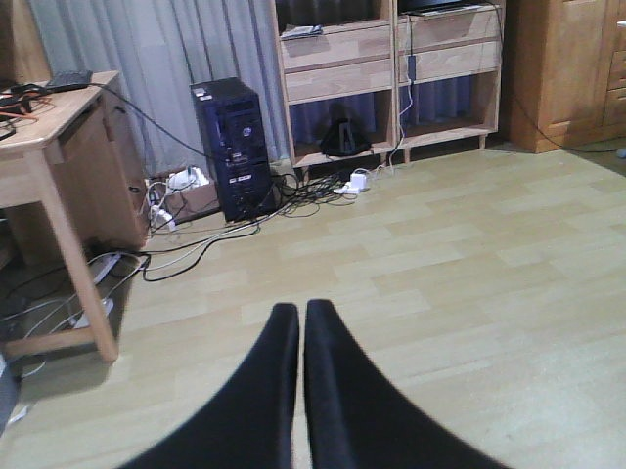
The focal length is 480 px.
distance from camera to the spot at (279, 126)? 2.90 m.
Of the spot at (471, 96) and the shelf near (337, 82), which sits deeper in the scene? The spot at (471, 96).
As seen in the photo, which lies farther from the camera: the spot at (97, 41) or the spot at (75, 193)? The spot at (97, 41).
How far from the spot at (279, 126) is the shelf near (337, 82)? 0.57 m.
